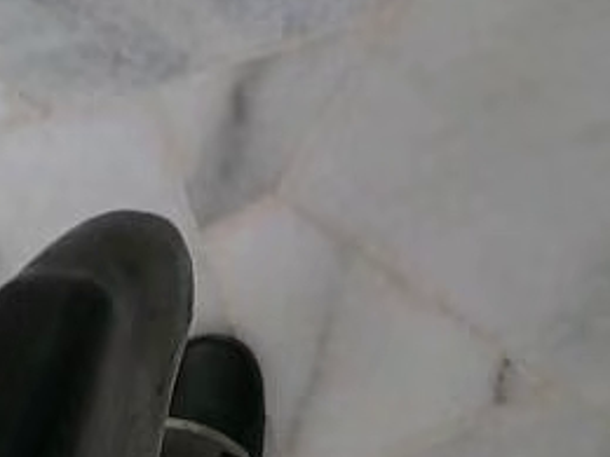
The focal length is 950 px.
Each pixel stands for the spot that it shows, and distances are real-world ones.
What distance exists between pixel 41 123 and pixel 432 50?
26.6cm

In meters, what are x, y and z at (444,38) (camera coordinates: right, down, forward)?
(0.092, -0.125, 0.626)

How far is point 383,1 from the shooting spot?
62.6 centimetres

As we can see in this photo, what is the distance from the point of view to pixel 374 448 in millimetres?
634

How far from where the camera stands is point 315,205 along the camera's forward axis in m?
0.631

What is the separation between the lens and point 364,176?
0.630m

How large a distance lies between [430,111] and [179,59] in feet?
0.558

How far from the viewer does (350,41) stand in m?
0.627

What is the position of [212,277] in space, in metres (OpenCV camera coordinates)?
(-0.061, 0.033, 0.632)

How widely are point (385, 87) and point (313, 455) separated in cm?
24.9

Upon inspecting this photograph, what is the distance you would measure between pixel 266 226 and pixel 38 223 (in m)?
0.153

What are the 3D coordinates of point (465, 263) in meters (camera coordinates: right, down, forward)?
(0.106, 0.024, 0.632)

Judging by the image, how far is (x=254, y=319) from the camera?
63.3 centimetres

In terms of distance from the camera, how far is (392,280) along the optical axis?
632mm

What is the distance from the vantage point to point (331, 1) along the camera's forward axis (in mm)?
626

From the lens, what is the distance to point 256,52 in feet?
2.060

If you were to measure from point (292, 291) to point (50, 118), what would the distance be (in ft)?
0.653

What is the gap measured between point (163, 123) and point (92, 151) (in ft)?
0.167
